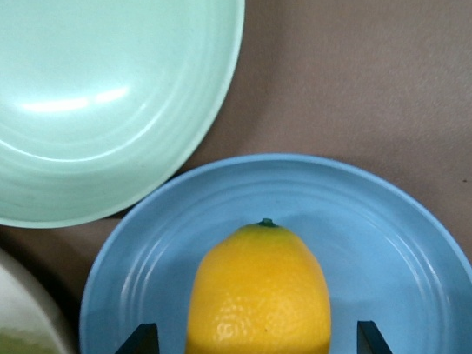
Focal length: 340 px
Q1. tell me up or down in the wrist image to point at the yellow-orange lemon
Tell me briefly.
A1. Needs to go up.

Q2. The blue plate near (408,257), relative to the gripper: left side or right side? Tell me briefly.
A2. Right, I think.

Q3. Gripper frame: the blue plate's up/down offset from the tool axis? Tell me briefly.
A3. Just 1.3 inches up.

